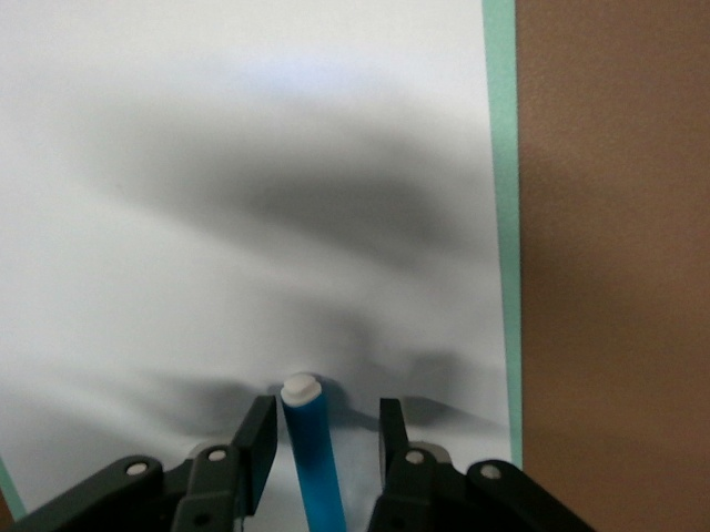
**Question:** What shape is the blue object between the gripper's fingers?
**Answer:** It is a long, thin cylinder with a rounded white end.

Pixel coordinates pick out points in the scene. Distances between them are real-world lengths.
**Question:** Please estimate how far point (560, 98) lies from point (125, 27).
**Answer:** 13.9 centimetres

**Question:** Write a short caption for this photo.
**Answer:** Gripper over a taped white sheet

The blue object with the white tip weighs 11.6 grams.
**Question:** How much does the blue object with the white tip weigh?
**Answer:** It weighs 11.6 grams.

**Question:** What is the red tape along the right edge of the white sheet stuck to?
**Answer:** The tape is green, not red; it's on the brown surface.

